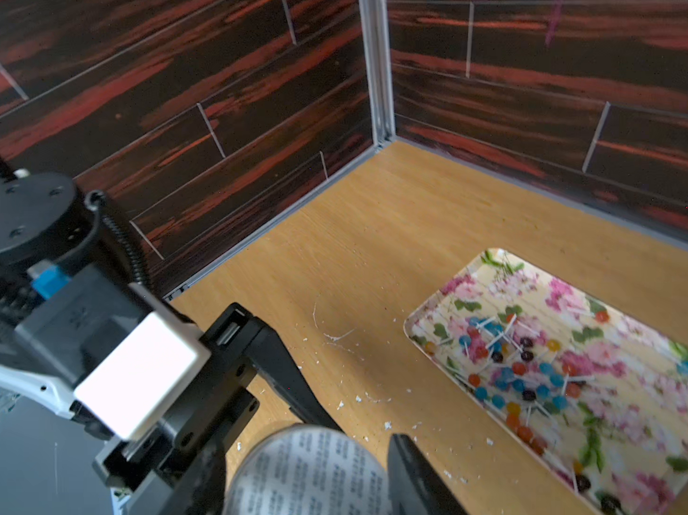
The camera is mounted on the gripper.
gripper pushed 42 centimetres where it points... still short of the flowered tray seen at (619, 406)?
No

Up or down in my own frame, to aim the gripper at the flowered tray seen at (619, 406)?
In the gripper frame, the vertical direction toward the flowered tray seen at (619, 406) is down.

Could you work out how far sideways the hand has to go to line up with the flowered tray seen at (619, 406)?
For the flowered tray seen at (619, 406): 35.6 centimetres to the right.

